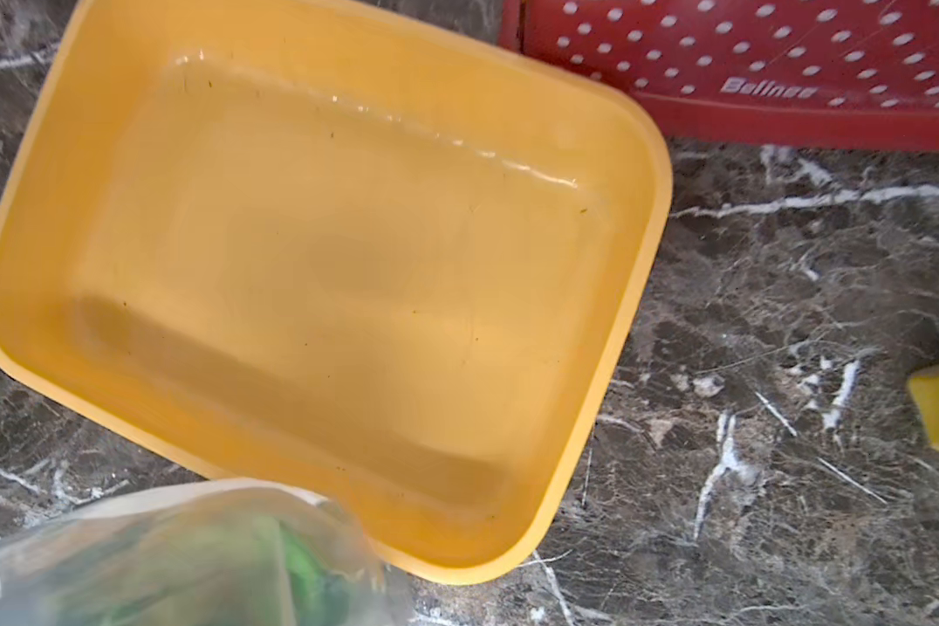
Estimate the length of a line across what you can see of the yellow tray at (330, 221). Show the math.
True size ≈ 35.1 cm
Opposite edges: (22, 144), (611, 368)
Apparent size = √((611 - 22)² + (368 - 144)²) = 630 px
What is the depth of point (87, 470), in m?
0.405
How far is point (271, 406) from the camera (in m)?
0.382
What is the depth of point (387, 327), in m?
0.373
